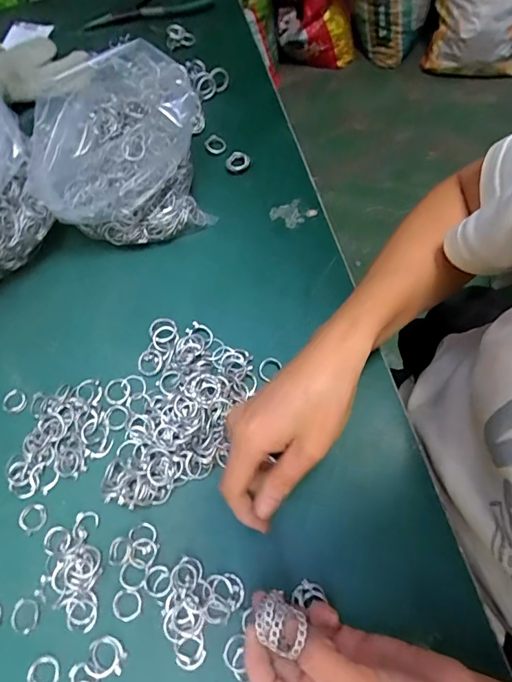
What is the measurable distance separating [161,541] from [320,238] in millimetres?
301

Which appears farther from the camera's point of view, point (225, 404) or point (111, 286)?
point (111, 286)

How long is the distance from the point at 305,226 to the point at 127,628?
0.367 meters

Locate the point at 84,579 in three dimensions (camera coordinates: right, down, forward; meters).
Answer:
(-0.124, 0.173, 0.325)

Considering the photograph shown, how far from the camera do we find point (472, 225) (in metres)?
0.281

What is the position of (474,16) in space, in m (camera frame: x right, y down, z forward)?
(0.708, -1.052, 1.452)

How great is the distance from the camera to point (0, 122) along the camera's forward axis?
36.4 centimetres

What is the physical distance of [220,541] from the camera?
0.335 metres

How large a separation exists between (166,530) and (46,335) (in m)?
0.212

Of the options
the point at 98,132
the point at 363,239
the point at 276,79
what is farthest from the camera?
the point at 276,79

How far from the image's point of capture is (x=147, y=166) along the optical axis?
0.412m

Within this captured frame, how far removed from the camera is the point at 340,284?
0.431 metres

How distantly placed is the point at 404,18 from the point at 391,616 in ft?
6.008

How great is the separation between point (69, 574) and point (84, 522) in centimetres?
3.5

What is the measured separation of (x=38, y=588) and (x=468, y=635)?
300mm

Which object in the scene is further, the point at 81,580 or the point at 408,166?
the point at 408,166

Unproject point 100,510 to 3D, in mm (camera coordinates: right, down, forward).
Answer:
(-120, 131, 346)

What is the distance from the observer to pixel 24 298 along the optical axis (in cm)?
43.4

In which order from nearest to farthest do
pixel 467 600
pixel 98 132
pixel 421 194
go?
1. pixel 467 600
2. pixel 98 132
3. pixel 421 194

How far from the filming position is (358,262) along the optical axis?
1.300 m

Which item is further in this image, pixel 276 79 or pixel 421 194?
pixel 276 79

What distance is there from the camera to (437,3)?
4.705 feet

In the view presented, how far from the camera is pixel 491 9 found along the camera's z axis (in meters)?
1.392
